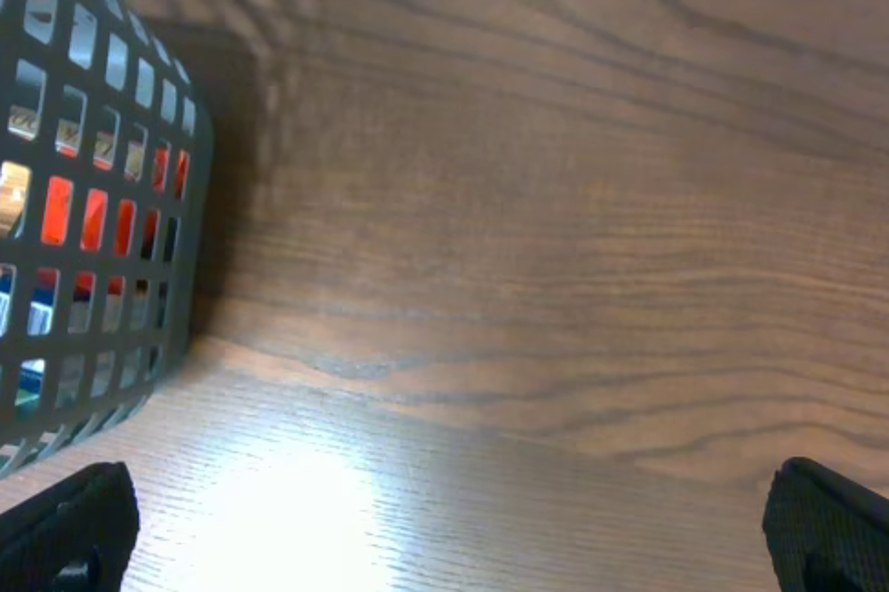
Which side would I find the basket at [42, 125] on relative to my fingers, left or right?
left

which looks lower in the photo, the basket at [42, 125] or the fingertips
the fingertips

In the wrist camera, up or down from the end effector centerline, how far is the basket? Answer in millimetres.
38 up

